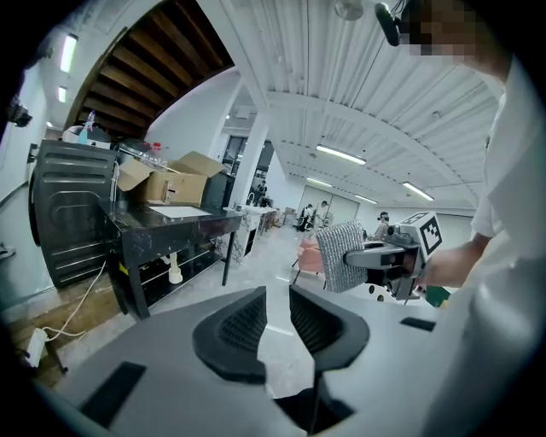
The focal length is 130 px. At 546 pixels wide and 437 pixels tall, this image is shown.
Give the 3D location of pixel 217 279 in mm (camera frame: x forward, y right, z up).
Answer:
(1408, -693, -720)

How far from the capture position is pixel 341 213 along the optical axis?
174.67 inches

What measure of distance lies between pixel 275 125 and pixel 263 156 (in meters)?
1.865

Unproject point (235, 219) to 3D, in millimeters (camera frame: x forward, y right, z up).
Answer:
(1146, -358, 4)

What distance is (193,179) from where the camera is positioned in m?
1.035

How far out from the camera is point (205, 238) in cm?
76.1

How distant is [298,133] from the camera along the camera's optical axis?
2.846m

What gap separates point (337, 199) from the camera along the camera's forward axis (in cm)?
441.1

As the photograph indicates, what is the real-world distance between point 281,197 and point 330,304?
15.647 ft

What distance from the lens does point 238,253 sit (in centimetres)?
176.3

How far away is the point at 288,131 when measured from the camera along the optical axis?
290.1 centimetres

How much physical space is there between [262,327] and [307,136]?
3604 mm

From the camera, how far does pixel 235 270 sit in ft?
5.694

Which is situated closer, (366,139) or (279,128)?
(366,139)

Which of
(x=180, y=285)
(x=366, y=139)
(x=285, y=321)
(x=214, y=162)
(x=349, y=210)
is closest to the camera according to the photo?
(x=180, y=285)

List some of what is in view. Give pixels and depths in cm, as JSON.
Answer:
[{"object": "scrubber", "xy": [342, 254], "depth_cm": 20.2}]

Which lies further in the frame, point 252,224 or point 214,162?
point 252,224

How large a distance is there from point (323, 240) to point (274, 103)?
8.496ft
